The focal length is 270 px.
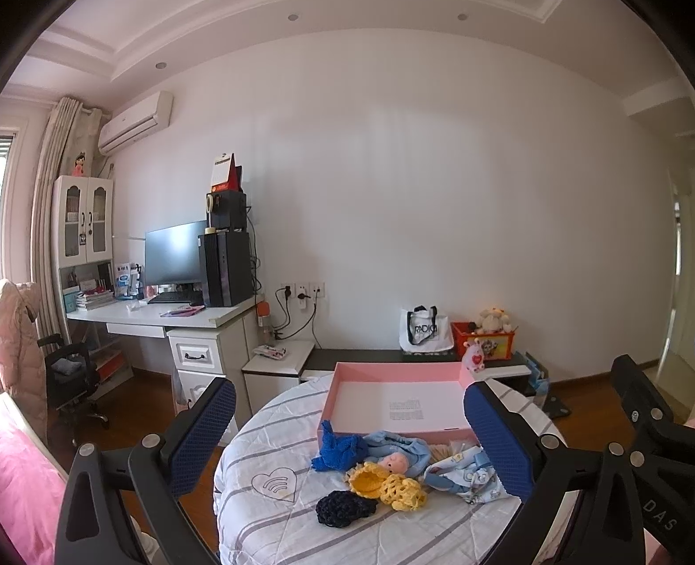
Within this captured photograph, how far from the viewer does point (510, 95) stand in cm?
149.2

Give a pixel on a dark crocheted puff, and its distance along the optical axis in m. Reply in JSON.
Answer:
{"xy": [345, 507], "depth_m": 0.243}

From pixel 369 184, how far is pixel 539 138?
1.40m

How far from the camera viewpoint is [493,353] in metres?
1.42

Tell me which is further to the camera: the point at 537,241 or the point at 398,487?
the point at 537,241

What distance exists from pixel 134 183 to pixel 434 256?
2.49m

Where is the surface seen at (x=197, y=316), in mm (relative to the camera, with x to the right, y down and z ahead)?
(-774, 160, 1280)

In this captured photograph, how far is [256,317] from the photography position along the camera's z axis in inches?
64.81

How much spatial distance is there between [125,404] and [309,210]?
2095mm

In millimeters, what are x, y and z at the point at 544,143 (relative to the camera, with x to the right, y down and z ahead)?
(1475, -1099, 1524)

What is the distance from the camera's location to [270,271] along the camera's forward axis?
1.80 meters

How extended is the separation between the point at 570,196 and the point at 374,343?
6.233ft

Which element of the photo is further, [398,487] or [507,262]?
[507,262]

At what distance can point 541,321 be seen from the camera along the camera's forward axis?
1687 millimetres

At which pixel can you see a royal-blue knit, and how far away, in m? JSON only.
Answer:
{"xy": [337, 447], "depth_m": 0.335}

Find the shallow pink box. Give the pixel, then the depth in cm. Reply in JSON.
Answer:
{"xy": [401, 402], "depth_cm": 49.5}

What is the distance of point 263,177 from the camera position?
1708 mm

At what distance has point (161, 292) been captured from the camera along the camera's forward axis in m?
1.78

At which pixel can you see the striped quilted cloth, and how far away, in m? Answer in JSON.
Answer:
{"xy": [277, 515], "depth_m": 0.239}

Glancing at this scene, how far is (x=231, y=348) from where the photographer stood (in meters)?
1.34
